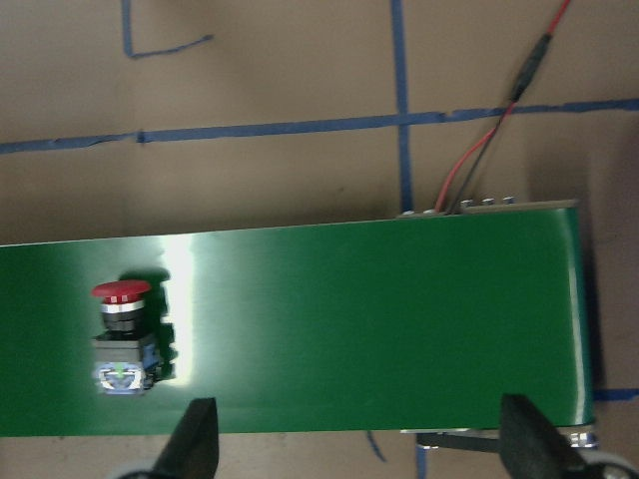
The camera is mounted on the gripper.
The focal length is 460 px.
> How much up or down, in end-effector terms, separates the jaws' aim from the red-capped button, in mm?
1 millimetre up
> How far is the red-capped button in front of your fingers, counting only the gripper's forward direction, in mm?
173 millimetres
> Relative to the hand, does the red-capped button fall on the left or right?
Left
